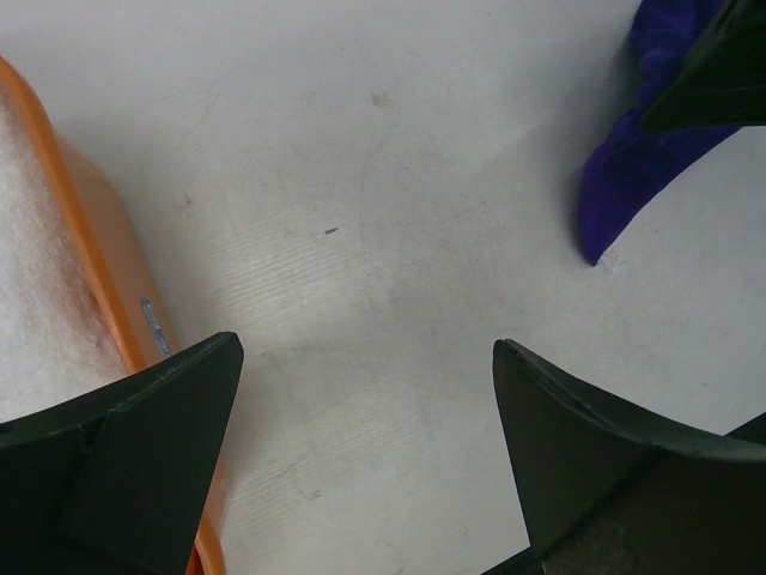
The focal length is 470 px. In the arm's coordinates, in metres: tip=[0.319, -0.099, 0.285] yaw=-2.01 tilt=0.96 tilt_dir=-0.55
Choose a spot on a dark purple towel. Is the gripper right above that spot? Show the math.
Dark purple towel: pixel (634, 164)
Where the gripper would land: (330, 330)
Gap right in the picture ~ 0.278 m
Gap up in the picture ~ 0.156 m
Picture right, in the arm's axes = (cos(yaw), sin(yaw)) = (cos(-2.01), sin(-2.01)) = (-0.425, -0.905)
Picture up, in the arm's axes = (-sin(yaw), cos(yaw)) = (0.905, -0.425)
Move = gap right * picture right + gap up * picture up = 0.278 * (-0.425, -0.905) + 0.156 * (0.905, -0.425) = (0.023, -0.318) m
Goal = tip + move = (0.319, -0.099) + (0.023, -0.318) = (0.342, -0.417) m
Distance to move = sqrt(0.023**2 + (-0.318)**2) = 0.319 m
Lined up (within 0.02 m)? 0.319 >= 0.02, so no
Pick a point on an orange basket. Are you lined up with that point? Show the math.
Orange basket: pixel (93, 215)
Where the gripper would land: (330, 330)
Gap right in the picture ~ -0.138 m
Gap up in the picture ~ 0.066 m
Picture right, in the arm's axes = (cos(yaw), sin(yaw)) = (cos(-2.01), sin(-2.01)) = (-0.425, -0.905)
Picture up, in the arm's axes = (-sin(yaw), cos(yaw)) = (0.905, -0.425)
Move = gap right * picture right + gap up * picture up = -0.138 * (-0.425, -0.905) + 0.066 * (0.905, -0.425) = (0.118, 0.097) m
Goal = tip + move = (0.319, -0.099) + (0.118, 0.097) = (0.437, -0.002) m
Distance to move = sqrt(0.118**2 + 0.097**2) = 0.153 m
Lined up (within 0.02 m)? 0.153 >= 0.02, so no
